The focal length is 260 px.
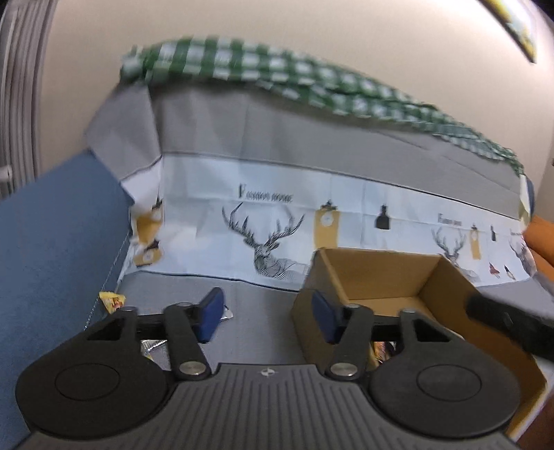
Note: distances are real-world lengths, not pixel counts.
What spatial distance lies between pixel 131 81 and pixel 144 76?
33 millimetres

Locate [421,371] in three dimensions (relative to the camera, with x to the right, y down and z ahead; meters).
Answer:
(0.040, 0.036, 0.052)

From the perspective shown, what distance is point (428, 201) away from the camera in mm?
661

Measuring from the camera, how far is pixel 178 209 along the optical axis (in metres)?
0.515

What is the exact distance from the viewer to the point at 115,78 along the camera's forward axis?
536mm

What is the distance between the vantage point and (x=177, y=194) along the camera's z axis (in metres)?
0.504

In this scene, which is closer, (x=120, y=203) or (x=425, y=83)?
(x=120, y=203)

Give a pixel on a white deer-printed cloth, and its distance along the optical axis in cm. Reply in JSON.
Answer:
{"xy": [266, 239], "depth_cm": 56.3}

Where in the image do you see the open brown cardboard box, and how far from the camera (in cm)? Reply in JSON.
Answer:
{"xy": [381, 273], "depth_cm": 39.7}

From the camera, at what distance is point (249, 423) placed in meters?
0.041

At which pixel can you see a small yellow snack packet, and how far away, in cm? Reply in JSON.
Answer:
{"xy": [112, 300], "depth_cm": 28.6}

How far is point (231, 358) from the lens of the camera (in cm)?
30.1

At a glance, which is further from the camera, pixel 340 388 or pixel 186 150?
pixel 186 150

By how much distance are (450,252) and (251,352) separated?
2.311 feet

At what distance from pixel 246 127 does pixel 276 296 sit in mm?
349

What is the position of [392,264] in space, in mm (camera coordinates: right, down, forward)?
(202, 52, 391)

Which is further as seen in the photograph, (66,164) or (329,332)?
(66,164)

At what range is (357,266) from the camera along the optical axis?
37.8 cm

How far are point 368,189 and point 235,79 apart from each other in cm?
40.7

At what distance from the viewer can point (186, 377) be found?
57 mm
